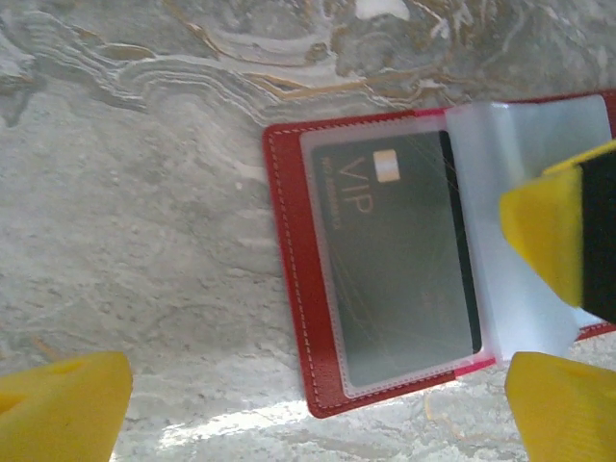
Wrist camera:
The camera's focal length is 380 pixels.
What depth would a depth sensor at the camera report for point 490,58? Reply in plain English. Its depth is about 15.3 centimeters.
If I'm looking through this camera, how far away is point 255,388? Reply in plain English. Roughly 13.5 centimeters from the viewpoint.
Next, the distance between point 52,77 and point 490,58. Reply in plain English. About 16.2 centimeters.
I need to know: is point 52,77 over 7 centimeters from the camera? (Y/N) Y
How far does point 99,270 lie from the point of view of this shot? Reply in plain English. It's roughly 12.4 centimeters from the lens.
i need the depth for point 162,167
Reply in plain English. The depth is 12.8 centimeters.
